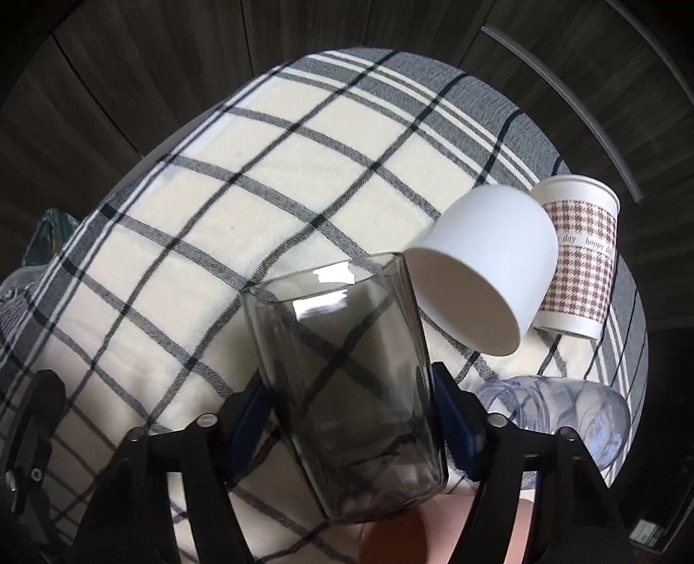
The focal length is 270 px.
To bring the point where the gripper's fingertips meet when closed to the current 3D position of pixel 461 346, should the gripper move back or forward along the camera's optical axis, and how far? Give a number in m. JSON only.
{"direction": "forward", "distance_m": 0.019}

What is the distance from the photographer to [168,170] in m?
0.138

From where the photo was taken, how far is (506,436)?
0.062 metres

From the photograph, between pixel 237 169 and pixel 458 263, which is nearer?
pixel 458 263

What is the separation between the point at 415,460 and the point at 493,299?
2.54 inches

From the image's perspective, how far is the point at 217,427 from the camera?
70 mm

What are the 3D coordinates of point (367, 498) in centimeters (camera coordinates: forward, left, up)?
(7.6, -0.6, -7.2)

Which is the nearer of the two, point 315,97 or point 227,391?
point 227,391

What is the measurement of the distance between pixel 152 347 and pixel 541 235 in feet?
0.697

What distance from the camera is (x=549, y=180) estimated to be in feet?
0.405

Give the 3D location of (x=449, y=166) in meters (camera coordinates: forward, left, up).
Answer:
(0.162, -0.070, 0.093)

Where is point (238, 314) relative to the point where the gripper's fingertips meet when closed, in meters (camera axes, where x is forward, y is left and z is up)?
(0.005, 0.061, 0.028)

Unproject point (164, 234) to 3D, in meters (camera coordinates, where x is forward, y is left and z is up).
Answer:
(0.133, 0.116, 0.040)

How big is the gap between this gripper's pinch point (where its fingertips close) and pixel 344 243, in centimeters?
6.9

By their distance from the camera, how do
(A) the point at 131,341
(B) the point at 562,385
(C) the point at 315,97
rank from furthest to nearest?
(C) the point at 315,97
(A) the point at 131,341
(B) the point at 562,385

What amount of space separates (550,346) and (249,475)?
0.730ft

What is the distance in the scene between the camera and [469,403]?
79 millimetres

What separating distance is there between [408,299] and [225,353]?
0.331 ft

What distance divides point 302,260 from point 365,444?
9.8cm

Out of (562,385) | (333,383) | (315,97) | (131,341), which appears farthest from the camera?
(315,97)

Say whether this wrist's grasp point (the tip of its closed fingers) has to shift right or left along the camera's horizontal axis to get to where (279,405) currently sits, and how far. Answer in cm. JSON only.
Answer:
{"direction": "left", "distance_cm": 2.6}

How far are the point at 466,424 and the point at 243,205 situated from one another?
15.4 centimetres

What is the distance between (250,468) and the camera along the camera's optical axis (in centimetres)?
12.4

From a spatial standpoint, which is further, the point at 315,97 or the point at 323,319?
the point at 315,97

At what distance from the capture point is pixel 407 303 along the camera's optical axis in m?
0.087

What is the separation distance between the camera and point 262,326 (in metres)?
0.084

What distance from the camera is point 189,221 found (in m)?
0.136
